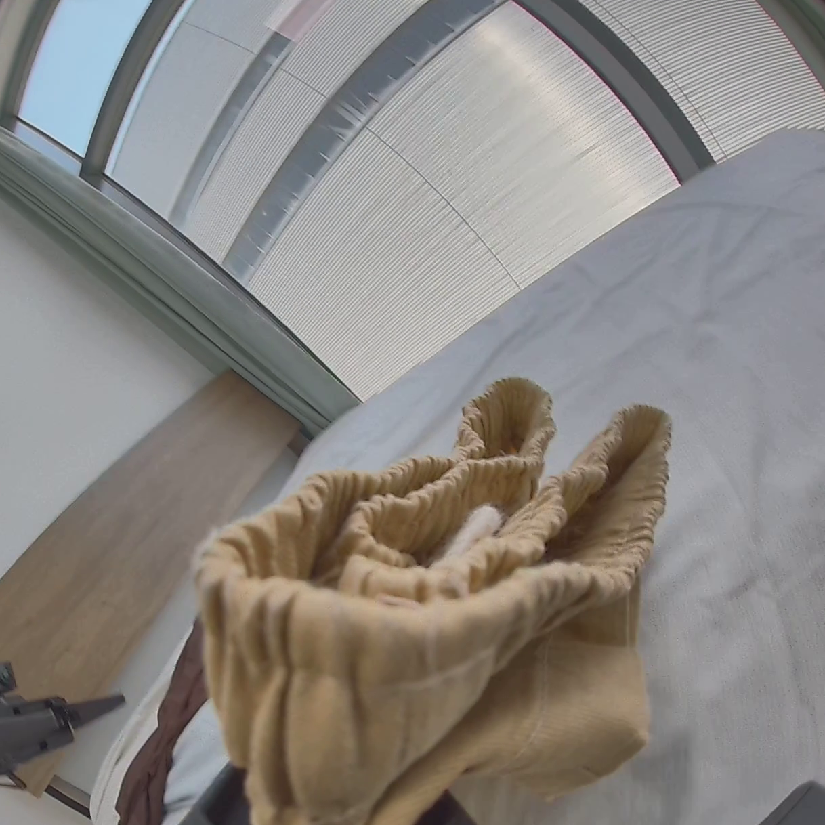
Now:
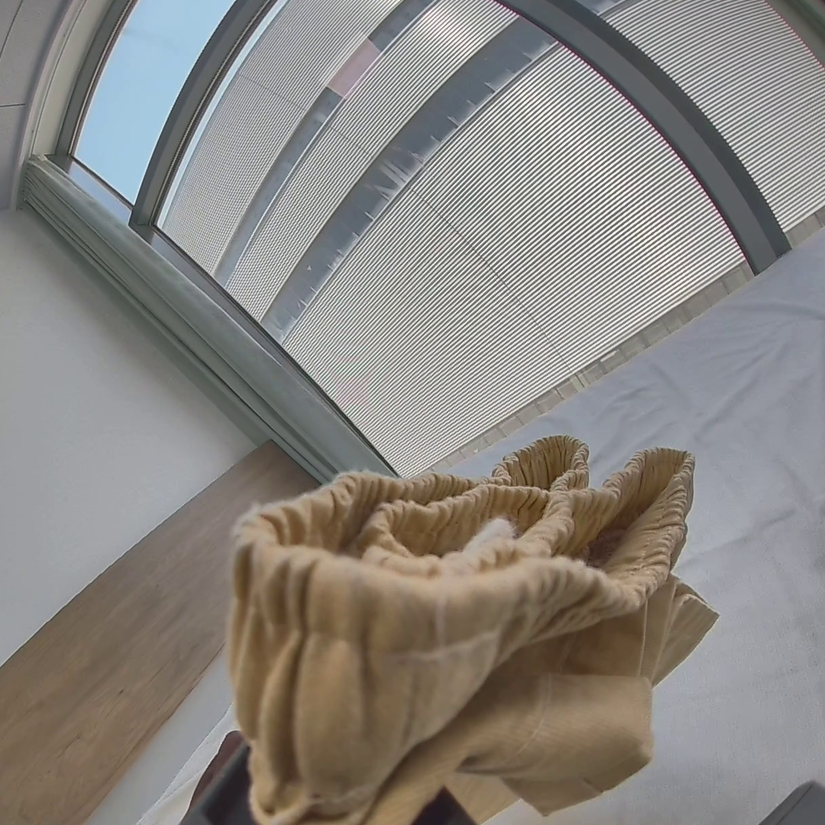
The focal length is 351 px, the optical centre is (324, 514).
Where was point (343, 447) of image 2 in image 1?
[302, 371]
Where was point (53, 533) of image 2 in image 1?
[28, 466]
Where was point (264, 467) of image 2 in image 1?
[225, 393]
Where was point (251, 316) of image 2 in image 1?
[207, 255]
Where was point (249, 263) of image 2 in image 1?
[203, 206]
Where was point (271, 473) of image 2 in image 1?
[232, 398]
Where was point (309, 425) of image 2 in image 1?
[264, 349]
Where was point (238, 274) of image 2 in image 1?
[192, 217]
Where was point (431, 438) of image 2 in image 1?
[388, 360]
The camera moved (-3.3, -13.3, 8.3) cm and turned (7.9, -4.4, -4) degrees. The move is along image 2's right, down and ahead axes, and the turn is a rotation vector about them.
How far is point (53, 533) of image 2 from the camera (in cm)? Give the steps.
Same point in image 1: (28, 466)
Lens distortion: too large to triangulate
Depth ~ 85.8 cm
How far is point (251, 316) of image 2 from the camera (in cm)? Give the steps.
Same point in image 1: (207, 255)
Lens distortion: too large to triangulate
Depth ~ 124.4 cm
